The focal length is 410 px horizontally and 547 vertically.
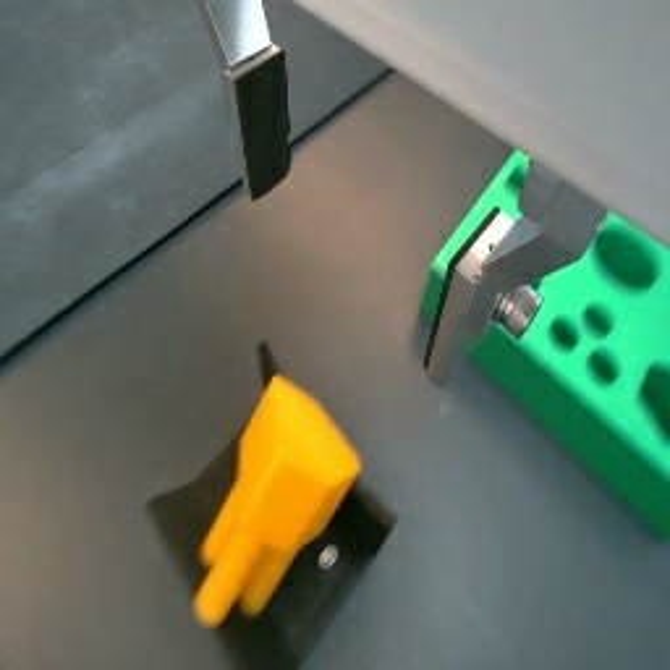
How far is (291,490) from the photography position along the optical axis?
0.204 meters

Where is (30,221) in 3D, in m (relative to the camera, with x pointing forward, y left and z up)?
(0.335, 0.247, 0.071)

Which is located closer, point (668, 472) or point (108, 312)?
point (668, 472)

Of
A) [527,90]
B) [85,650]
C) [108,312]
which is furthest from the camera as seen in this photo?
[108,312]

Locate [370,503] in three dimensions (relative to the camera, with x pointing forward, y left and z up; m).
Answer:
(0.242, -0.025, -0.075)

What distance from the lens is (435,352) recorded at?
0.135 meters

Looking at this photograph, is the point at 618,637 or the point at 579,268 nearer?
the point at 618,637

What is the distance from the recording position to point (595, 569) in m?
0.293

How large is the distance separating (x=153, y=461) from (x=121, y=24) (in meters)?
0.290

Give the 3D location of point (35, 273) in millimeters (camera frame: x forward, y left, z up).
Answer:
(339, 245, 39)

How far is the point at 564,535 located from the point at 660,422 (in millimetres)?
115

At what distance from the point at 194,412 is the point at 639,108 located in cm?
31.9

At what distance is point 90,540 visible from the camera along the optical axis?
0.287 meters

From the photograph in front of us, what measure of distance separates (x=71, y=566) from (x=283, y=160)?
0.260 m

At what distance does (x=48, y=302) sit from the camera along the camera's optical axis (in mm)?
345

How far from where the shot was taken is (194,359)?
34.6 cm

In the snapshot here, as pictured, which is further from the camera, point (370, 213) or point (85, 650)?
point (370, 213)

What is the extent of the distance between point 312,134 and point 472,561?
36.0 centimetres

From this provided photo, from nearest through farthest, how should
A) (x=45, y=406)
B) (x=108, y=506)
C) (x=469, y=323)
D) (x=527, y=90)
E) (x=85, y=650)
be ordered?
(x=527, y=90), (x=469, y=323), (x=85, y=650), (x=108, y=506), (x=45, y=406)

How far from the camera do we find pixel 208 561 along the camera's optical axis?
262 mm

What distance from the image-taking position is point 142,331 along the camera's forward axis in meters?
0.355

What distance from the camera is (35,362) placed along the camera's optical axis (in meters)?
0.339

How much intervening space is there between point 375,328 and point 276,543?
188 millimetres
